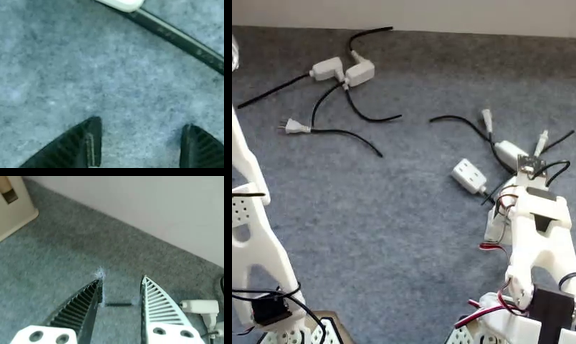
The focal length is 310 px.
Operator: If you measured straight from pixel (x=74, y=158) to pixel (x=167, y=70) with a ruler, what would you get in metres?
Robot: 0.051
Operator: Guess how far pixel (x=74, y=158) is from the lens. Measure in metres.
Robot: 0.103
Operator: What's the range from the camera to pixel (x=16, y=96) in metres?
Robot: 0.134
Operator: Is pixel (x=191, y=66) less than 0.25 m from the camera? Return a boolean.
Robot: true
